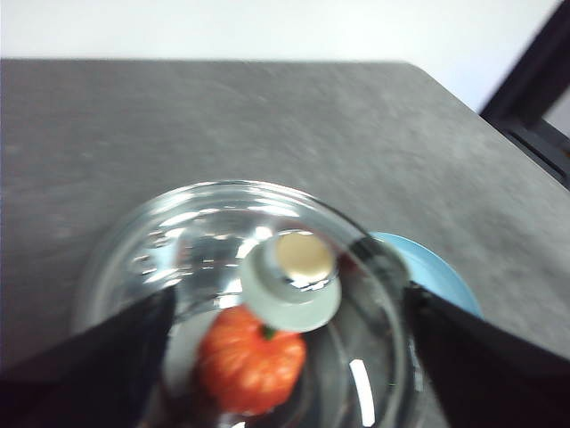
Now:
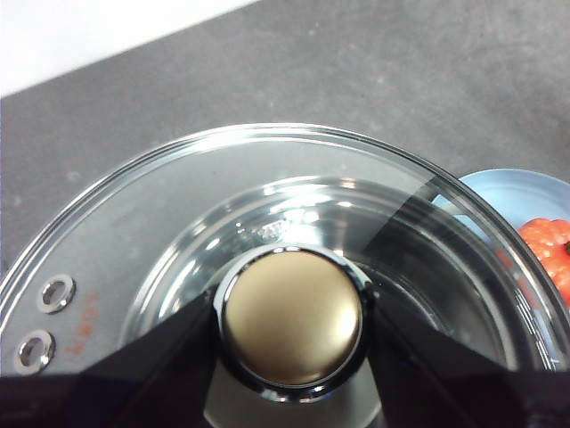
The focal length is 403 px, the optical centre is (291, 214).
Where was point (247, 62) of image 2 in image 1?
[204, 104]
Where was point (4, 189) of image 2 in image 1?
out of view
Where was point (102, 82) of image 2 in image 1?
[62, 78]
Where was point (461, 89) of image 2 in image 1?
[370, 174]
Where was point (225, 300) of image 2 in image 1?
moved
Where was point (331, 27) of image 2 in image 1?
[279, 100]
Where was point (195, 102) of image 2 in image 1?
[151, 120]
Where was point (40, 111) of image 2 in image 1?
out of view
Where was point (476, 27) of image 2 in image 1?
[386, 134]
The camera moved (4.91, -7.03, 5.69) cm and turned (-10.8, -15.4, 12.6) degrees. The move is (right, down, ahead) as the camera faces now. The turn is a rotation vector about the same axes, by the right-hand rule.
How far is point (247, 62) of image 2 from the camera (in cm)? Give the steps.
Same point in image 1: (204, 104)
Lens distortion: small
With the camera's turn undone = (204, 104) rotated by (10.8, 15.4, -12.6) degrees = (280, 33)
Disparity in x = 280 − 247 = 33 px
Pixels from centre = 280 − 291 = -11 px
Depth = (focal length × move right − pixels from centre × move ahead) / disparity = (403 × 4.91 − (-11) × 5.69) / 33 = (1978.73 − (-62.59)) / 33 = 2041.32 / 33 = 61.9 cm
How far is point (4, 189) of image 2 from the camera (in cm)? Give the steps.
Same point in image 1: out of view, so can't triangulate
Estimated depth ≈ 48.9 cm
